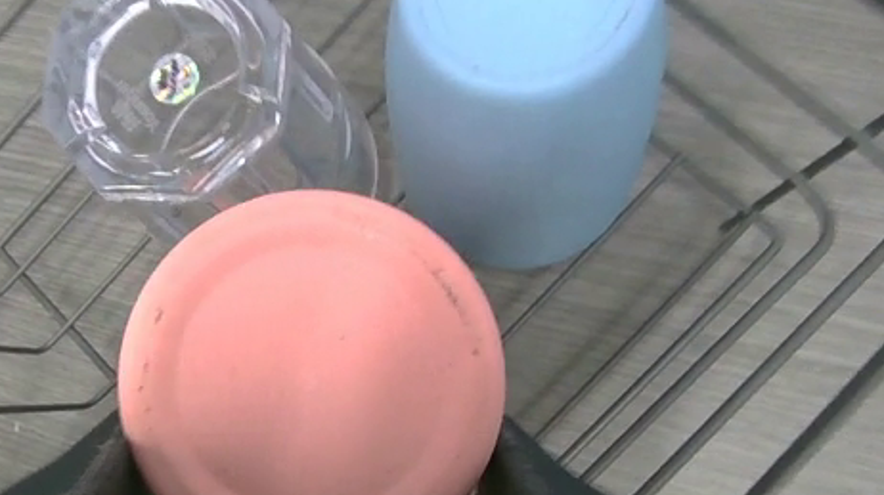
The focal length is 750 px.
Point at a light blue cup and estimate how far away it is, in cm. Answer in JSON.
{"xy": [525, 29], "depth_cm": 14.8}
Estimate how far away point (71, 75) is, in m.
0.19
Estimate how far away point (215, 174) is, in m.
0.18
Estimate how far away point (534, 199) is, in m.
0.18
